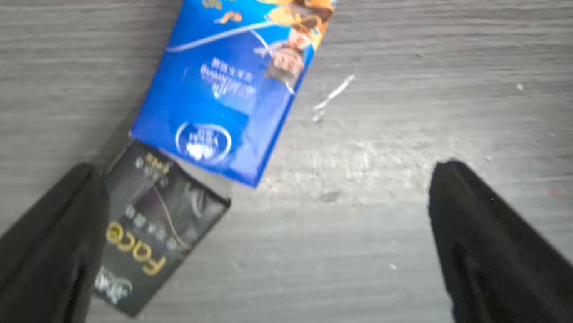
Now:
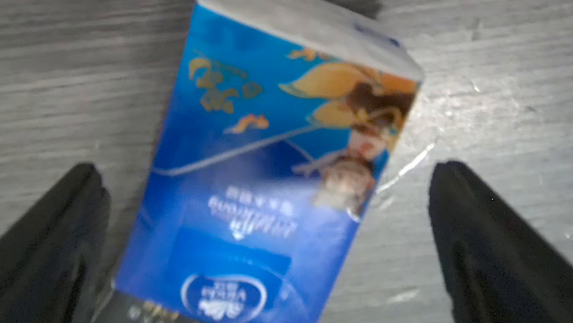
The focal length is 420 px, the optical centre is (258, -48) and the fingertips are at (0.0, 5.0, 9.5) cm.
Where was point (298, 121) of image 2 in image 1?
[259, 18]
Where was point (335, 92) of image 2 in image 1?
[282, 1]
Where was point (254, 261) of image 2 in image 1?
[225, 115]
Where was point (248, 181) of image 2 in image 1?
[226, 56]
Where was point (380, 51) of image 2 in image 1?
out of view
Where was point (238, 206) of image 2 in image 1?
[218, 74]
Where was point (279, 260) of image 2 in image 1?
[241, 116]
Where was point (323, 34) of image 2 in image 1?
out of view
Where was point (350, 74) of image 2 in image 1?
out of view
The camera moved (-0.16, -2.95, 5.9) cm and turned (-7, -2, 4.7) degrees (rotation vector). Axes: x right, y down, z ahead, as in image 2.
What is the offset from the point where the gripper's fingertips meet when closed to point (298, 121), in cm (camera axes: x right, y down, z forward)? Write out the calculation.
Same point in image 1: (259, 18)
Lens distortion: small
With the camera's turn undone = (259, 18) rotated by (7, 2, -4.7) degrees = (277, -35)
Parallax in y = -35 − 121 = -156 px
Pixels from centre = -35 − (-48) = 13 px
Depth = (focal length × move down − pixels from centre × move ahead) ÷ parallax = (420 × (-2.95) − 13 × 5.9) ÷ (-156) = (-1239 − 76.7) ÷ (-156) = -1315.7 ÷ (-156) = 8.4 cm
Right of the camera ≈ 0.8 cm
Down from the camera ≈ 3.2 cm
Offset = (right, down, depth) − fingertips = (0.8, 3.2, 8.4) − (0.0, 5.0, 9.5) = (0.8, -1.8, -1.1) cm
Would the fingertips close on that exact spot? no
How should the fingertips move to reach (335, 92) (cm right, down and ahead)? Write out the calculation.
Same point in image 1: (282, 1)
Lens distortion: small
With the camera's turn undone = (282, 1) rotated by (7, 2, -4.7) degrees = (298, -53)
Parallax in y = -53 − 92 = -145 px
Pixels from centre = -53 − (-48) = -5 px
Depth = (focal length × move down − pixels from centre × move ahead) ÷ parallax = (420 × (-2.95) − (-5) × 5.9) ÷ (-145) = (-1239 − (-29.5)) ÷ (-145) = -1209.5 ÷ (-145) = 8.3 cm
Right of the camera ≈ 1.5 cm
Down from the camera ≈ 2.6 cm
Offset = (right, down, depth) − fingertips = (1.5, 2.6, 8.3) − (0.0, 5.0, 9.5) = (1.5, -2.4, -1.2) cm
Would the fingertips close on that exact spot? no
